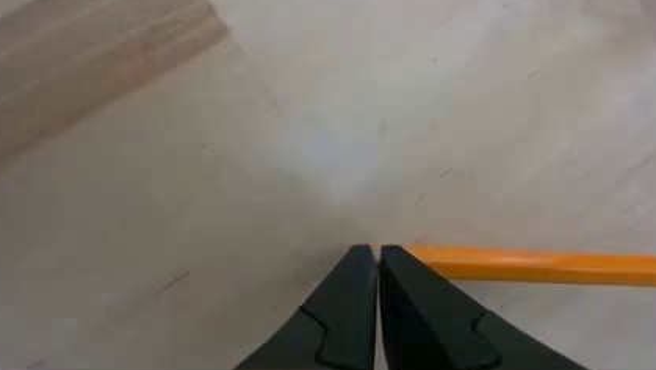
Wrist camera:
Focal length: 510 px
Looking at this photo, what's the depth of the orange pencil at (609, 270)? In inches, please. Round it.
about 4 inches
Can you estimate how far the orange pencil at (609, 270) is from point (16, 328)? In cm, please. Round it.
about 12 centimetres
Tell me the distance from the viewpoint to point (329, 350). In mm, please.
about 63 millimetres
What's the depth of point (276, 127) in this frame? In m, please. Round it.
about 0.09 metres
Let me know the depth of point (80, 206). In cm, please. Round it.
about 9 centimetres
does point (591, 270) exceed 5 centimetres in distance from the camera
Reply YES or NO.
YES
